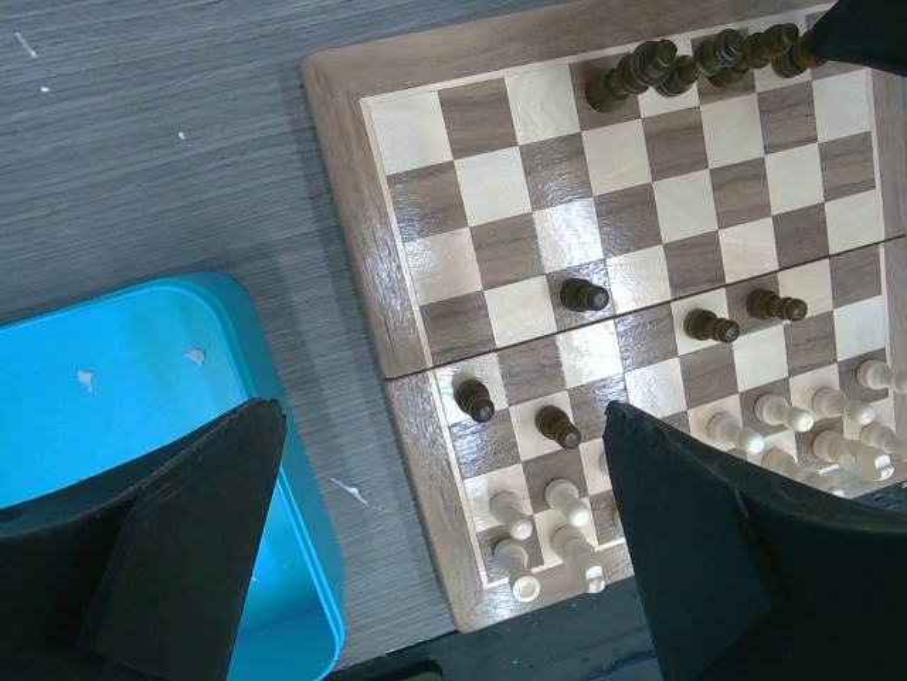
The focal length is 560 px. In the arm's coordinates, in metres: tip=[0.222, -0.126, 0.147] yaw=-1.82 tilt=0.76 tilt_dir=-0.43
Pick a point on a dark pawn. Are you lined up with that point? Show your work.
Dark pawn: at (703, 325)
Going straight down, the gripper lands at: (404, 352)
Gap right in the picture ≈ 0.146 m
Gap up in the picture ≈ 0.011 m
Picture right, in the arm's axes = (cos(yaw), sin(yaw)) = (cos(-1.82), sin(-1.82)) = (-0.247, -0.969)
Picture up, in the arm's axes = (-sin(yaw), cos(yaw)) = (0.969, -0.247)
Move = gap right × picture right + gap up × picture up = 0.146 × (-0.247, -0.969) + 0.011 × (0.969, -0.247) = (-0.025, -0.144) m
Target = tip + move = (0.222, -0.126) + (-0.025, -0.144) = (0.197, -0.270) m
Length of the move = √((-0.025)² + (-0.144)²) = 0.146 m
Lined up (within 0.02 m)? 0.146 ≥ 0.02, so no
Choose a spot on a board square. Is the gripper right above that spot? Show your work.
Board square: at (476, 107)
Going straight down, the gripper lands at: (404, 352)
Gap right in the picture ≈ 0.032 m
Gap up in the picture ≈ 0.108 m
Picture right, in the arm's axes = (cos(yaw), sin(yaw)) = (cos(-1.82), sin(-1.82)) = (-0.247, -0.969)
Picture up, in the arm's axes = (-sin(yaw), cos(yaw)) = (0.969, -0.247)
Move = gap right × picture right + gap up × picture up = 0.032 × (-0.247, -0.969) + 0.108 × (0.969, -0.247) = (0.097, -0.058) m
Target = tip + move = (0.222, -0.126) + (0.097, -0.058) = (0.319, -0.184) m
Length of the move = √(0.097² + (-0.058)²) = 0.113 m
Lined up (within 0.02 m)? 0.113 ≥ 0.02, so no
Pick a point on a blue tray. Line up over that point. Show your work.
Blue tray: at (105, 386)
Going straight down, the gripper lands at: (404, 352)
Gap right in the picture ≈ -0.137 m
Gap up in the picture ≈ -0.016 m
Picture right, in the arm's axes = (cos(yaw), sin(yaw)) = (cos(-1.82), sin(-1.82)) = (-0.247, -0.969)
Picture up, in the arm's axes = (-sin(yaw), cos(yaw)) = (0.969, -0.247)
Move = gap right × picture right + gap up × picture up = -0.137 × (-0.247, -0.969) + (-0.016) × (0.969, -0.247) = (0.018, 0.137) m
Target = tip + move = (0.222, -0.126) + (0.018, 0.137) = (0.240, 0.011) m
Length of the move = √(0.018² + 0.137²) = 0.138 m
Lined up before moving (within 0.02 m)? 0.138 ≥ 0.02, so no
